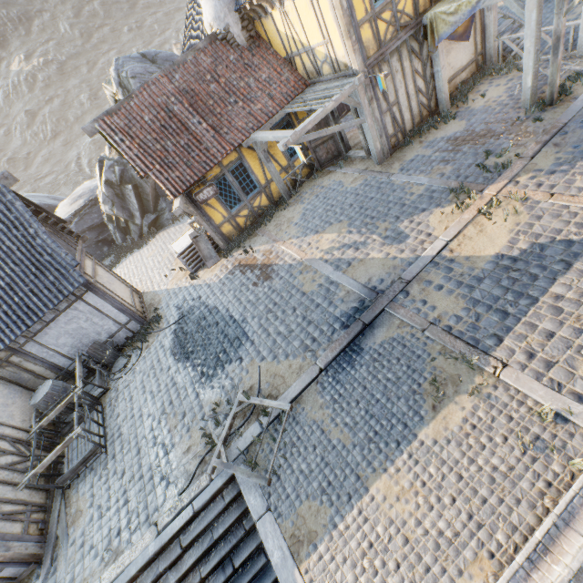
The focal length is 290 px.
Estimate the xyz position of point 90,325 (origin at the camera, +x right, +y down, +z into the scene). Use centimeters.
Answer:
(-715, 122, 1038)

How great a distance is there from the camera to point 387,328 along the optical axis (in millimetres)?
6398

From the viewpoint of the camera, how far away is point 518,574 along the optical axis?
3445 mm

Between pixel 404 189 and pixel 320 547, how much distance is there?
9070mm

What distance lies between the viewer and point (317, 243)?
951cm

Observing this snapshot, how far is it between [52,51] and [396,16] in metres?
96.2

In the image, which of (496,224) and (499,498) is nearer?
(499,498)

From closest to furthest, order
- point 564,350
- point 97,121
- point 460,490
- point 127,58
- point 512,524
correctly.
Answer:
point 512,524 < point 460,490 < point 564,350 < point 97,121 < point 127,58

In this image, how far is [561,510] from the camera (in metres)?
3.58

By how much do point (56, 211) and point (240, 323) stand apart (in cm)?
2521

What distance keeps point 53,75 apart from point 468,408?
94.2 meters

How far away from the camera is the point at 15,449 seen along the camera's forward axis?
8.15 meters

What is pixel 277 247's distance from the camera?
34.5 feet

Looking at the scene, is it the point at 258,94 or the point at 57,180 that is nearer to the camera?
the point at 258,94

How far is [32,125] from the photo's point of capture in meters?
56.0

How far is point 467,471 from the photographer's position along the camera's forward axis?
430 centimetres

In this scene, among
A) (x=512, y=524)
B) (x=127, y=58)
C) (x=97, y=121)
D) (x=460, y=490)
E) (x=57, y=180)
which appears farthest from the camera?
(x=57, y=180)

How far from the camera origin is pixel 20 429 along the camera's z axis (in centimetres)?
870

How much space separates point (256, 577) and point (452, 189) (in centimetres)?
991

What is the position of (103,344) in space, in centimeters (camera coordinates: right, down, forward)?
(-677, 192, 1049)

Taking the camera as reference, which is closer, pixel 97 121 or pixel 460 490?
pixel 460 490

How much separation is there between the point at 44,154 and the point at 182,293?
196 feet

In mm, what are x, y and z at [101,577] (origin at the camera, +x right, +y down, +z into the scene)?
(-3818, 5759, 5859)
